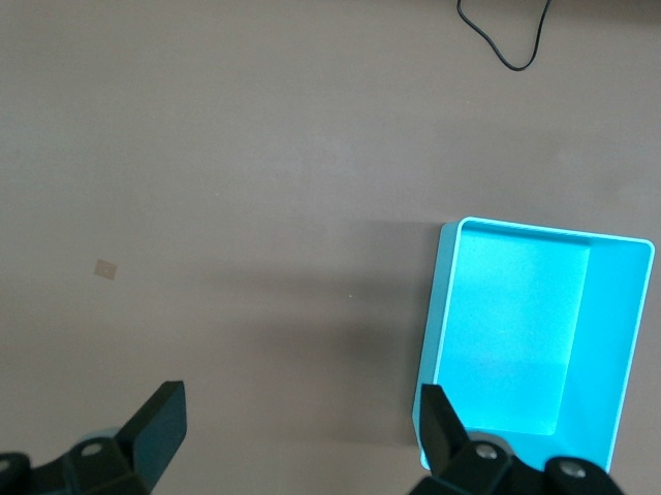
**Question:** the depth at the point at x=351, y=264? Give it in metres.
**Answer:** roughly 0.57 m

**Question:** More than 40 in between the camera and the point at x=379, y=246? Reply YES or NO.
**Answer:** NO

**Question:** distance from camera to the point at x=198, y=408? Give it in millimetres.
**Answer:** roughly 588 mm

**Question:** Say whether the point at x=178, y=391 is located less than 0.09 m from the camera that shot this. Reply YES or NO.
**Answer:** NO

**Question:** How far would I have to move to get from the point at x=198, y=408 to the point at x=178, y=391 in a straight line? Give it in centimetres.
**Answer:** roughly 50 cm

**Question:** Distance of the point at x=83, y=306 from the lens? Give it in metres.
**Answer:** roughly 0.57 m

